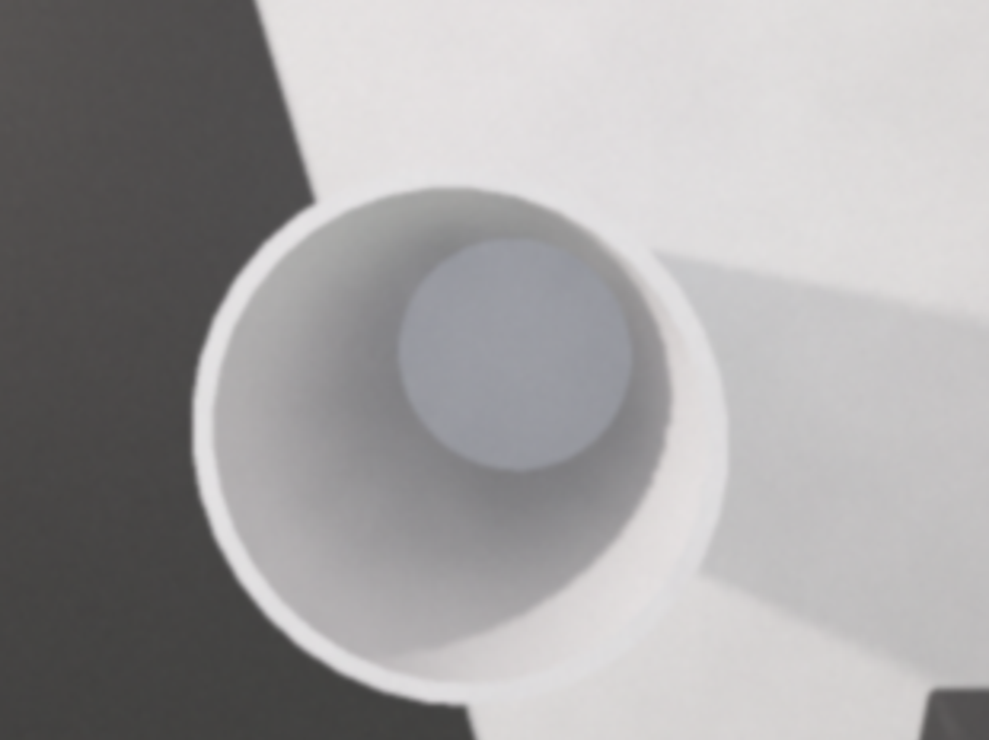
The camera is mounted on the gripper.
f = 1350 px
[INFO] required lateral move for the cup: right
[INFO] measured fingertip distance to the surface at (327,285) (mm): 133
